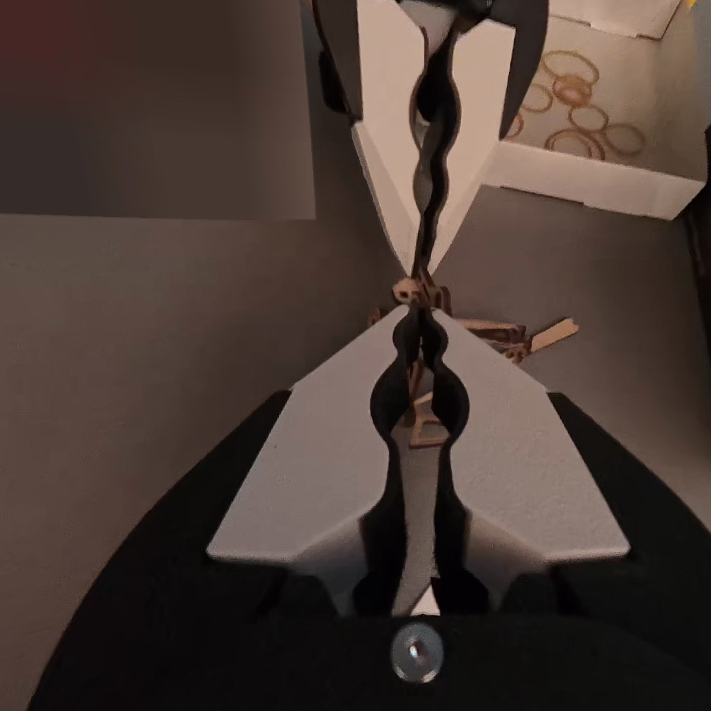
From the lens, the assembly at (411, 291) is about 0.189 m away.
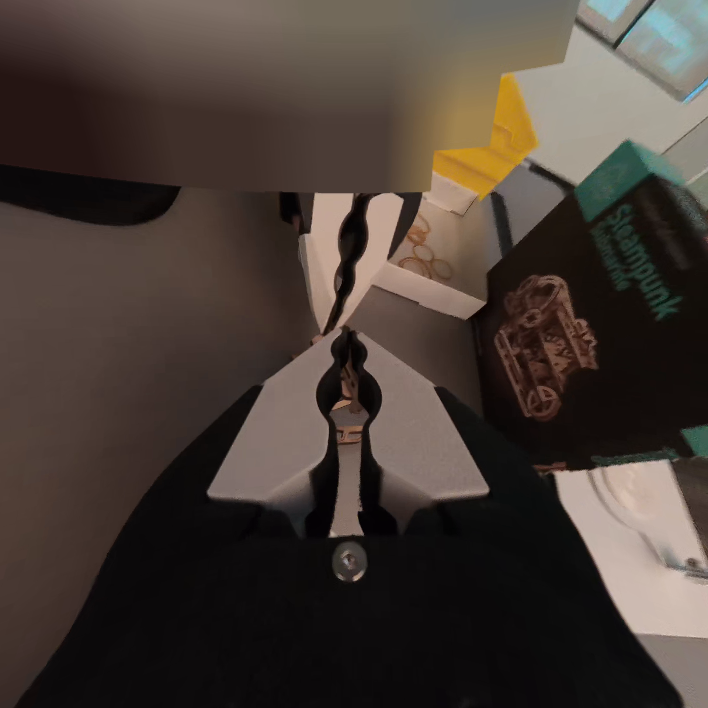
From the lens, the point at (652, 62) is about 1.994 m away.
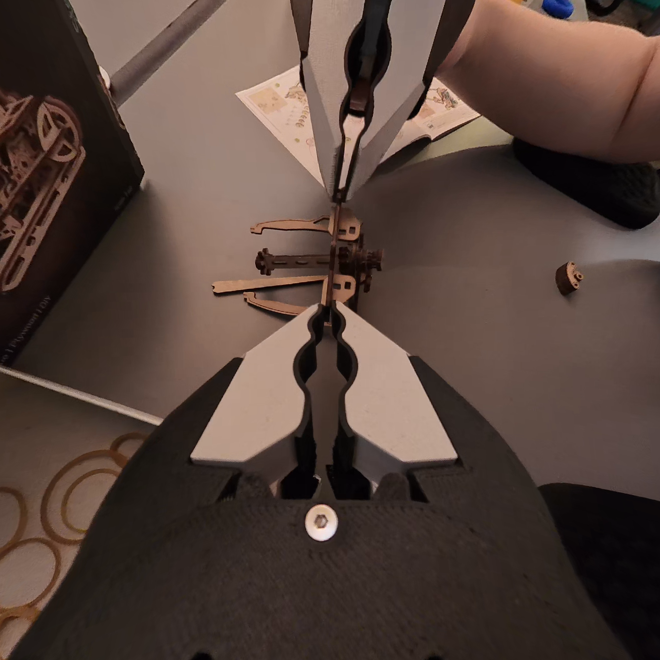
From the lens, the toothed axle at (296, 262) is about 0.173 m away.
